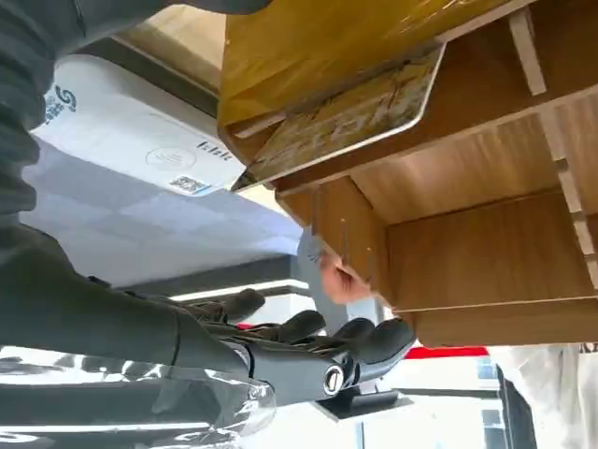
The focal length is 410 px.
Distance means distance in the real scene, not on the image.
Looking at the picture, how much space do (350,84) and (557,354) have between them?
64.9cm

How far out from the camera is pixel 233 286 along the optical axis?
3.072 metres

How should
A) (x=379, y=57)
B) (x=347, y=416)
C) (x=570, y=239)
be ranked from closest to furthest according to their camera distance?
(x=379, y=57), (x=570, y=239), (x=347, y=416)

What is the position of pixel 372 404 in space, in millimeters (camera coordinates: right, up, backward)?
(210, -514, -1142)

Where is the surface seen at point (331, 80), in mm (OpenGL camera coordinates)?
(10, 43, -122)

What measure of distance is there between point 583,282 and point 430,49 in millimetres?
130

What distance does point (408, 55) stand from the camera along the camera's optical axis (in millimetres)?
108

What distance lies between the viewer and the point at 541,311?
197mm

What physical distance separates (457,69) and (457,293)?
0.115 m

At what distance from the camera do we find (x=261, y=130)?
0.151 meters

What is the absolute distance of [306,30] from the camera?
0.135 metres

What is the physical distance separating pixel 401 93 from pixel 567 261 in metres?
0.135

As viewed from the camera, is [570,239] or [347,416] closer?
[570,239]

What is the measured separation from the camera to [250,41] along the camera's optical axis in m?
0.154

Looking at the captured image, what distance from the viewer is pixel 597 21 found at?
106mm

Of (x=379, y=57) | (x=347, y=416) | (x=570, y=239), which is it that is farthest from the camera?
(x=347, y=416)

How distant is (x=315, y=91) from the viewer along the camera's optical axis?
0.126 meters

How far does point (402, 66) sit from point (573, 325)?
0.159 meters

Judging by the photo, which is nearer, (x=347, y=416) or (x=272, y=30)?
(x=272, y=30)

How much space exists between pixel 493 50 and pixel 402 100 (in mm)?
57

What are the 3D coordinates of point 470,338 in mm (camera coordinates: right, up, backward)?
(93, -61, -215)

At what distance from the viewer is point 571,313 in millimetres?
189
